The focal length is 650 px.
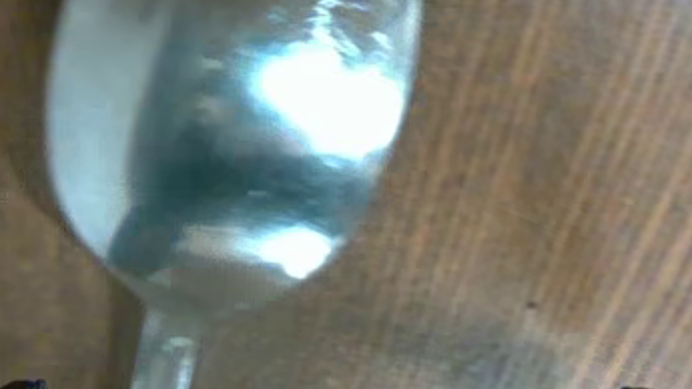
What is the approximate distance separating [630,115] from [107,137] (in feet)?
0.23

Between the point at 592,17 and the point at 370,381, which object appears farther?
the point at 370,381

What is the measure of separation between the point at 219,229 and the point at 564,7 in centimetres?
5.2

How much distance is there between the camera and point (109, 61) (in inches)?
3.00

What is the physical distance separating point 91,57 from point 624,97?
6.9cm

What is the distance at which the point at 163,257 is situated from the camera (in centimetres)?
8.3

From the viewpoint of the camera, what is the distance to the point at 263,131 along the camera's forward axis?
0.08 metres

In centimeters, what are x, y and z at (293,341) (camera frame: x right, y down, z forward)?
(-0.9, 2.4, 10.8)

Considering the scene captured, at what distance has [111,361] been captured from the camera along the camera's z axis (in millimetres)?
112

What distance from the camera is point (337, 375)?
0.11m

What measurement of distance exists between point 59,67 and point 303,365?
6.2cm

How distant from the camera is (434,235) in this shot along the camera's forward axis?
0.10m

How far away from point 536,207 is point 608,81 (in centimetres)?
2.0

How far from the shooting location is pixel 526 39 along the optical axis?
3.35 inches

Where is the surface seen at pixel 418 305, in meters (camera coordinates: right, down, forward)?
(0.011, 0.018, 0.104)

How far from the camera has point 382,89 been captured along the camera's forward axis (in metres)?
0.08

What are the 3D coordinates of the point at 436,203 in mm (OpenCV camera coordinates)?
(13, 1, 96)

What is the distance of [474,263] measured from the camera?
0.10 m

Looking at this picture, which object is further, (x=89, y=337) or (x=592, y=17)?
(x=89, y=337)

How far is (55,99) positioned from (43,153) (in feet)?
0.07

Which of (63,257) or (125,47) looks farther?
(63,257)
